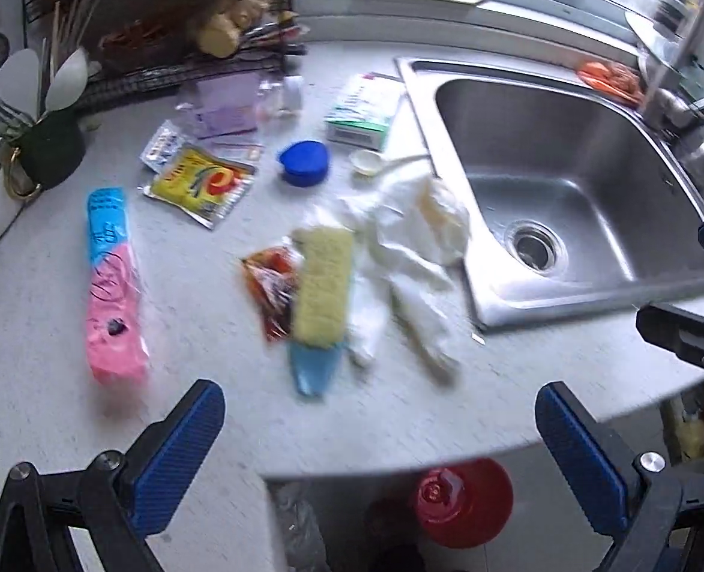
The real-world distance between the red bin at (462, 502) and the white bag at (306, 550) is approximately 16.2 inches.
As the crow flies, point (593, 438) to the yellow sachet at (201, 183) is 13.6 inches.
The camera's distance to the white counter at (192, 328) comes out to 10.0 inches.
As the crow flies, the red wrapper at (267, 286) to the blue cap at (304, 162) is 4.7 inches.
